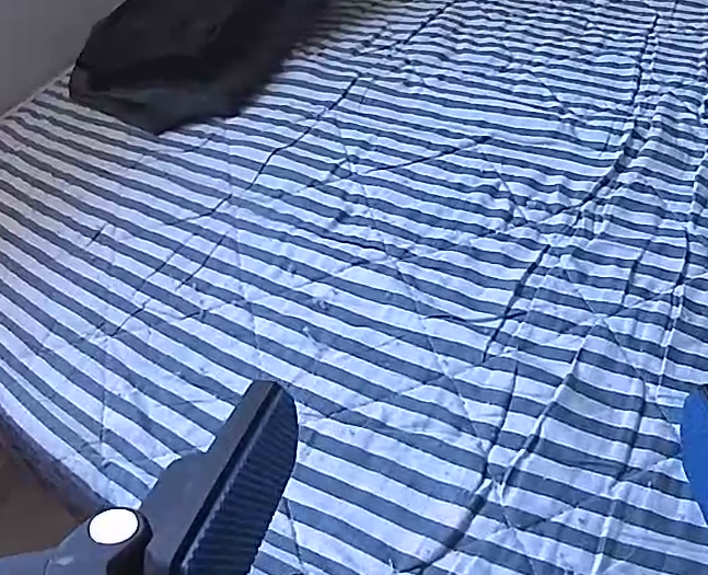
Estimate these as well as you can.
The point at x=383, y=239 is how far from the point at x=517, y=452? (in metres)
0.198
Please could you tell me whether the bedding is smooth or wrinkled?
Wrinkled
what is the distance from camera to the point at x=45, y=415 minus the distance to the point at x=358, y=527
(in metres)
0.082
depth of the blue-and-white striped bed at x=538, y=222
(in metres)
0.466
How far is the blue-and-white striped bed at x=538, y=222 away from the point at x=358, y=527? (in metres)
0.254
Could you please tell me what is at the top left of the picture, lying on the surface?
A piece of black fabric
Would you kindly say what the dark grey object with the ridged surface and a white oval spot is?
A gripper finger
